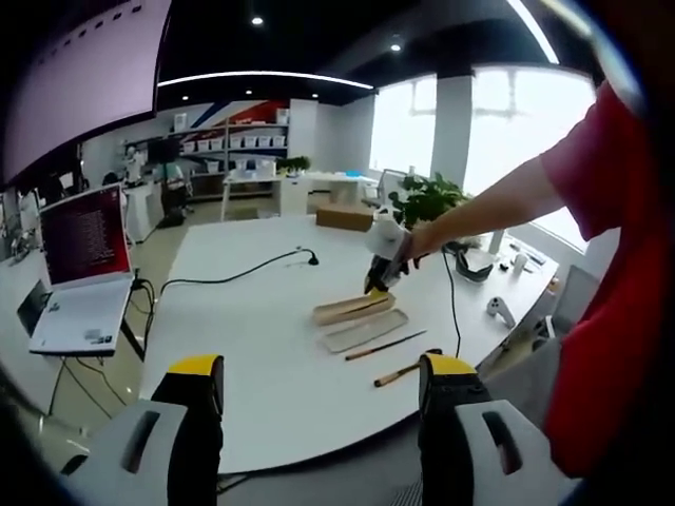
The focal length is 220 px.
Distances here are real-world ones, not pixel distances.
direct distance the spot at (296, 363)–the spot at (355, 102): 5.96 m
front-most of the spot at (205, 293), the spot at (321, 196): the spot at (205, 293)
the spot at (412, 72) distance from lens: 2.66 m
the spot at (355, 102) depth: 4.68 m
the spot at (419, 144) z distance from camera: 3.16 m
the spot at (205, 293) to the spot at (419, 144) straight line: 3.73 m
